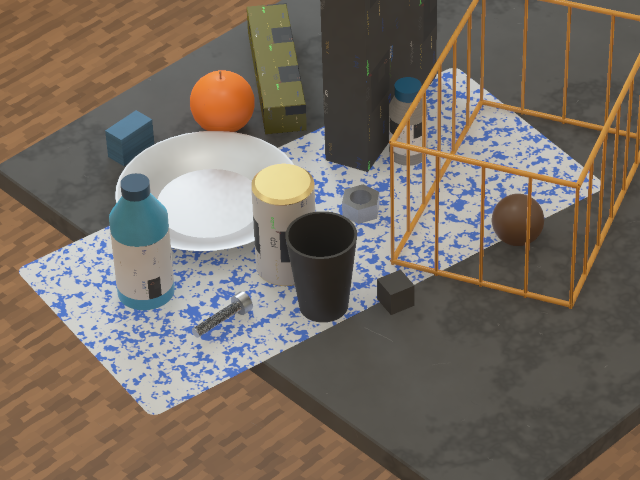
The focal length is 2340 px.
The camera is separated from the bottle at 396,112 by 2.60 metres.
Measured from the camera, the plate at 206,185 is 2.62 metres away.
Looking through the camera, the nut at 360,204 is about 2.57 metres away.
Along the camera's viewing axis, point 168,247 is 2.45 metres out.
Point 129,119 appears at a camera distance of 2.66 metres.
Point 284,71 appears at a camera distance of 2.72 metres.
